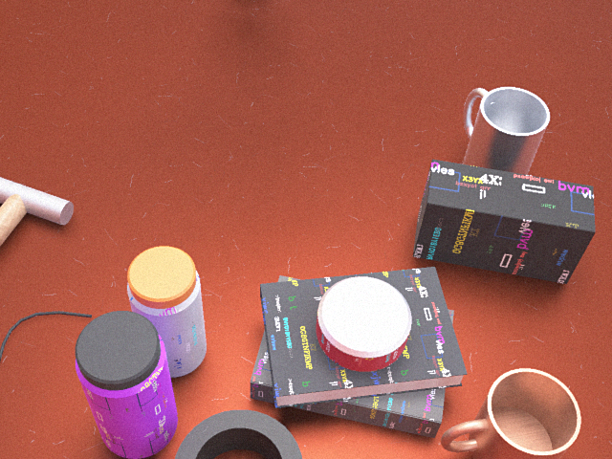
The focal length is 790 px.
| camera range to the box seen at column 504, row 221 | 0.794 m. |
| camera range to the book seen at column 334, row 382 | 0.706 m. |
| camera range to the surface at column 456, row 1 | 1.152 m. |
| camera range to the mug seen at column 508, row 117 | 0.911 m. |
